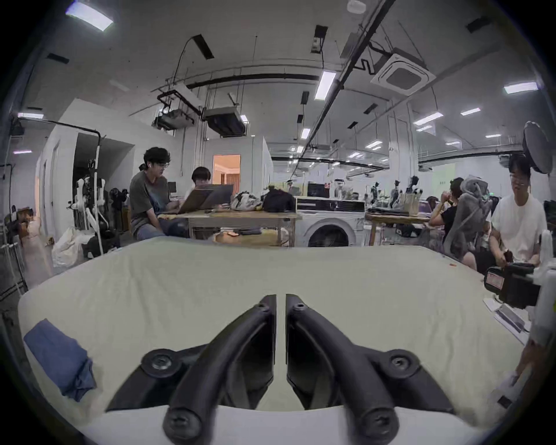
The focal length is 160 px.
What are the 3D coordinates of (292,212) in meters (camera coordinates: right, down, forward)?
(0.107, -0.079, 1.222)

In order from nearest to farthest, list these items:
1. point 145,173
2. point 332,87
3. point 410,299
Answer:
point 410,299 < point 145,173 < point 332,87

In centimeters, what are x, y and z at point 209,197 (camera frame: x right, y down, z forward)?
(-58.4, -21.9, 131.5)

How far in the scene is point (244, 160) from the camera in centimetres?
575.9

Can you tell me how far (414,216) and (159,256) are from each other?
1948 millimetres

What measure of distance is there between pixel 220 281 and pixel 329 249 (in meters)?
0.65

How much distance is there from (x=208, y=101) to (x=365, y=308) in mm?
7014

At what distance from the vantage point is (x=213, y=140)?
18.045ft

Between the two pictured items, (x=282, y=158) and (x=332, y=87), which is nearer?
(x=332, y=87)

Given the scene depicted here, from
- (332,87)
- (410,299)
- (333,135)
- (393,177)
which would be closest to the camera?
(410,299)

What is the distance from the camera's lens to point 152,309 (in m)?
0.31

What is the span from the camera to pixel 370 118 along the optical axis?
6.25 m

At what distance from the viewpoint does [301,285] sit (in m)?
0.52

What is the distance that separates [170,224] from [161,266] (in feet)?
2.85

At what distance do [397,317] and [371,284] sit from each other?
19.0 cm

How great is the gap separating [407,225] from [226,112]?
5.86 meters

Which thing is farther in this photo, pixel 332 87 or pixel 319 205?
pixel 332 87

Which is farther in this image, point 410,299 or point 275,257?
point 275,257

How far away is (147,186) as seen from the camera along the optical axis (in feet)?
3.75

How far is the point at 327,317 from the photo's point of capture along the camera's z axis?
36.0 centimetres

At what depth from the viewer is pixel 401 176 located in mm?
4881

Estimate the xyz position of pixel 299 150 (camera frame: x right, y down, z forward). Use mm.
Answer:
(1076, -3716, 7877)

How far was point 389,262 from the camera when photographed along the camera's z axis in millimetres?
682
